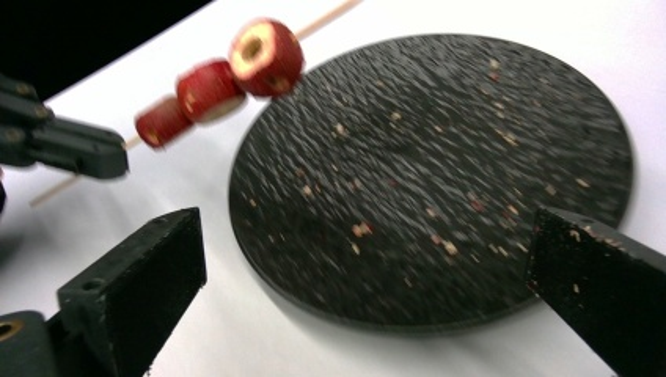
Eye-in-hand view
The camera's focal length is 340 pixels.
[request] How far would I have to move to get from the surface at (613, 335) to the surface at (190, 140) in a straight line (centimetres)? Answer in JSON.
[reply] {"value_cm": 28.8}
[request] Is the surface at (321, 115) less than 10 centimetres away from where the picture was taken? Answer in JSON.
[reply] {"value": false}
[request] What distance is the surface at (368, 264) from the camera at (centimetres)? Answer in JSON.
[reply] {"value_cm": 16.3}
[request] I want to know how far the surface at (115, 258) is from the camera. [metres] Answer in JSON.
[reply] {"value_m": 0.067}
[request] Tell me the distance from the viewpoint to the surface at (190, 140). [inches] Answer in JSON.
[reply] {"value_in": 11.2}
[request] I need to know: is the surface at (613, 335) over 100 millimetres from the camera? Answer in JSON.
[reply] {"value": false}
